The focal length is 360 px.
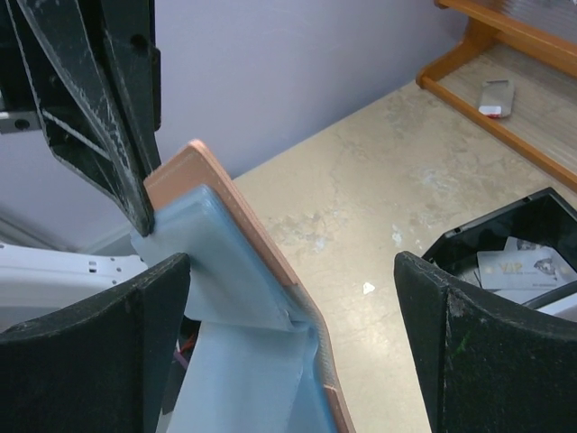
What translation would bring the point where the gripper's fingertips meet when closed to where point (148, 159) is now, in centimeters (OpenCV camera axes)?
(-6.2, -4.3, 0.3)

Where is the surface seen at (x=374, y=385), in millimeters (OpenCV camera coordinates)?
(101, 207, 444)

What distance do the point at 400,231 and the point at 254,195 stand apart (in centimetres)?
28.4

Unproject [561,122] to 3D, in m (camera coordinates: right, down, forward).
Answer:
(0.421, -0.156, 0.552)

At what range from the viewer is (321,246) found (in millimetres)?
575

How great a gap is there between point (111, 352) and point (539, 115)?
2.258 feet

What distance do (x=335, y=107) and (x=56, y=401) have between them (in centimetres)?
71.7

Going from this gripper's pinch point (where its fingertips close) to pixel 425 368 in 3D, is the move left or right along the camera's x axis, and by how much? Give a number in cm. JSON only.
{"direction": "right", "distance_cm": 4.4}

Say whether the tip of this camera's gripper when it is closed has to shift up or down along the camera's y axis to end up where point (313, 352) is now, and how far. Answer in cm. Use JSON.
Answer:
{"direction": "down", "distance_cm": 3.0}

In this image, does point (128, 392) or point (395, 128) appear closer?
point (128, 392)

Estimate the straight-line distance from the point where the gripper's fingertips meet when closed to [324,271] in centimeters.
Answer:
40.8

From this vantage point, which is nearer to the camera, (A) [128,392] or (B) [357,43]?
(A) [128,392]

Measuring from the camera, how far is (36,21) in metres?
0.130

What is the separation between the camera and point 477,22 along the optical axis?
63.3cm

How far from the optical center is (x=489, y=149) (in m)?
0.570

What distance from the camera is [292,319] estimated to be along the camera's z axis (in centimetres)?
12.5

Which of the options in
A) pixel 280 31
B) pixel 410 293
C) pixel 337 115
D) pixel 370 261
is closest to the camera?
pixel 410 293

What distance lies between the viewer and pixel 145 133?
6.04 inches

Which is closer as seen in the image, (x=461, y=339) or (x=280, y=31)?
(x=461, y=339)

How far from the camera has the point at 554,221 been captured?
17.00 inches

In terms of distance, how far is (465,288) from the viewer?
100mm

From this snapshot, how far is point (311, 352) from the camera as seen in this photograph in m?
0.123

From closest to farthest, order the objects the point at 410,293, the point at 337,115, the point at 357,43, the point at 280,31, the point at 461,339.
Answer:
the point at 461,339
the point at 410,293
the point at 280,31
the point at 357,43
the point at 337,115

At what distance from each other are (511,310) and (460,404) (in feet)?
0.095

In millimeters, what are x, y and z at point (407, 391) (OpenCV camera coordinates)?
(138, 208, 429)

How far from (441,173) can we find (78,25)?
544 mm
